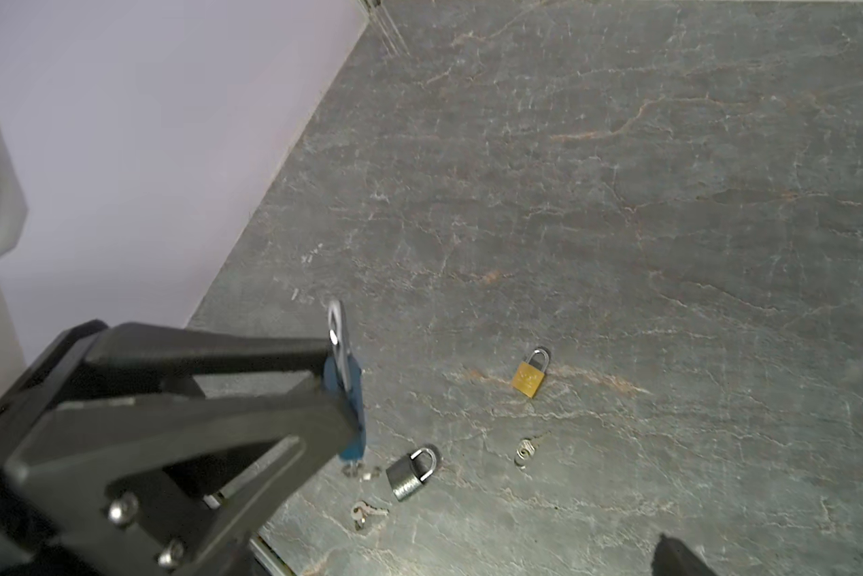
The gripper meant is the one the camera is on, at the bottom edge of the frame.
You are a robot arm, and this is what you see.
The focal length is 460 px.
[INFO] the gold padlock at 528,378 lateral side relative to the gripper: right
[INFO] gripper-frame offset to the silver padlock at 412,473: 1.3 in left, 9.5 in down, 10.1 in forward
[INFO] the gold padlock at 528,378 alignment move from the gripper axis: 2.9 in right, 6.3 in down
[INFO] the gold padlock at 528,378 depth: 16.6 in
